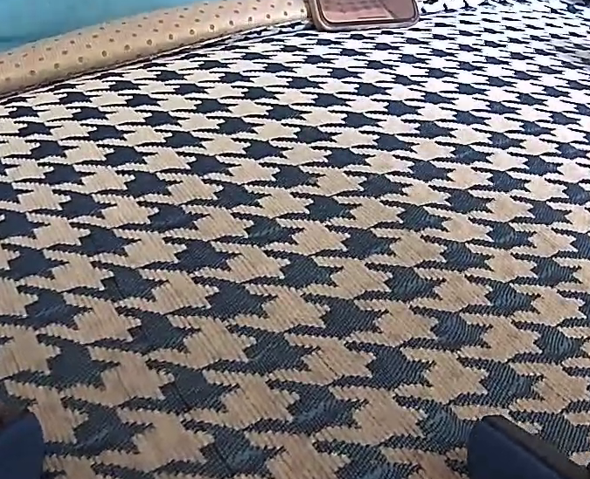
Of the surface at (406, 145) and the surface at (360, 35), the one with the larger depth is the surface at (360, 35).
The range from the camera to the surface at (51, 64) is 0.311 metres.
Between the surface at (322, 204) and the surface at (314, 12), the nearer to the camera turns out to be the surface at (322, 204).
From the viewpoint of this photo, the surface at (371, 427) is 0.156 metres away.
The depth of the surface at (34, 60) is 0.309 metres.
